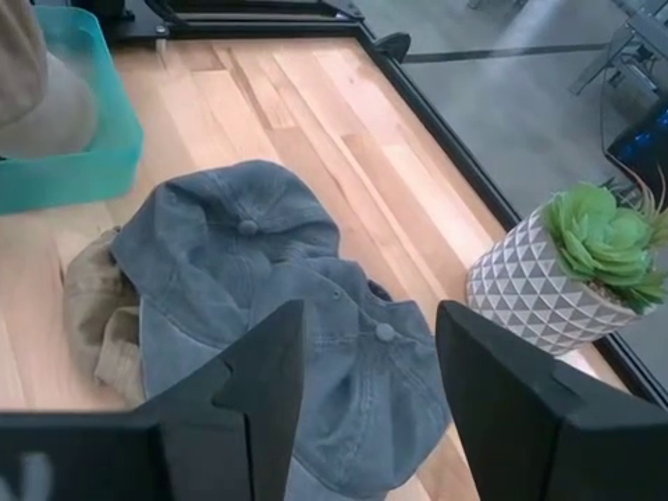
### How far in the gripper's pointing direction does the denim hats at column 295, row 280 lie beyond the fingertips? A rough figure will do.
The denim hats at column 295, row 280: 8 in.

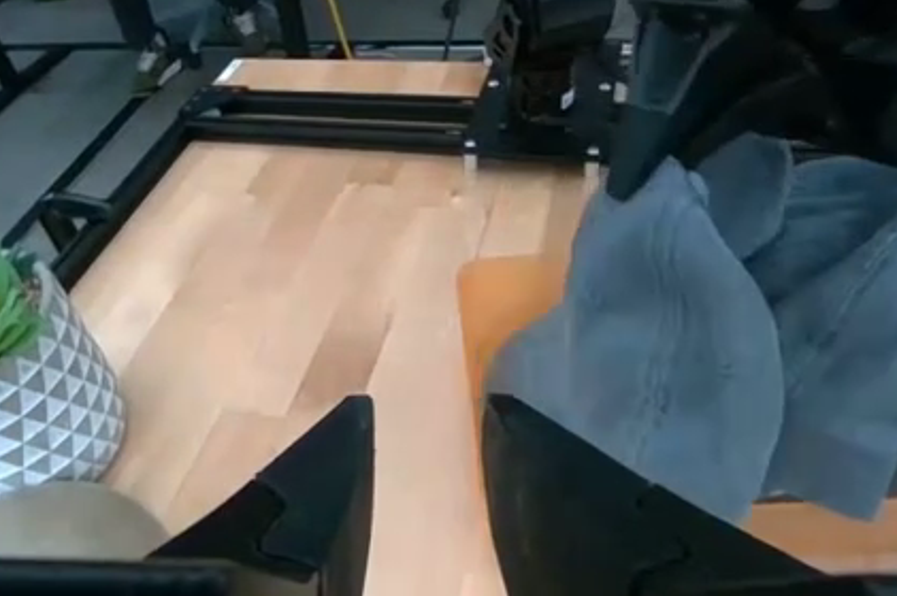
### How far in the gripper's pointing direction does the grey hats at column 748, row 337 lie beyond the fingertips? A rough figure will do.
The grey hats at column 748, row 337: 6 in.

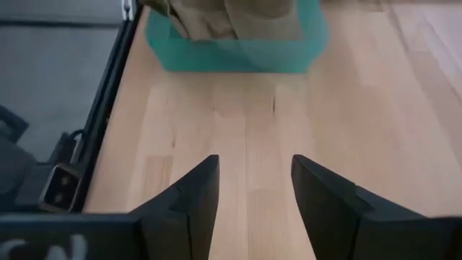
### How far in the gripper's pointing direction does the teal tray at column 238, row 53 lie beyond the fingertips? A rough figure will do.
The teal tray at column 238, row 53: 11 in.

